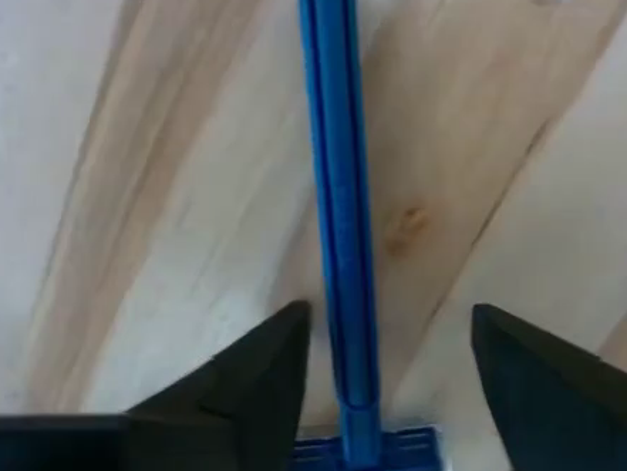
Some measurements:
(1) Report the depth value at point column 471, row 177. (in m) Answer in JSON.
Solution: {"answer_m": 0.093}
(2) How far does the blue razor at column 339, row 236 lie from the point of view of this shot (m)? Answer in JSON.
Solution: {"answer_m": 0.090}
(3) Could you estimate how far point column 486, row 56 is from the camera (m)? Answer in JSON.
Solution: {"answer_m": 0.085}
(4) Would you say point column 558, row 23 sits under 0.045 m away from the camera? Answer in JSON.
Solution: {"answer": false}
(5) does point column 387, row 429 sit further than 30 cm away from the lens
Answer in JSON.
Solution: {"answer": false}
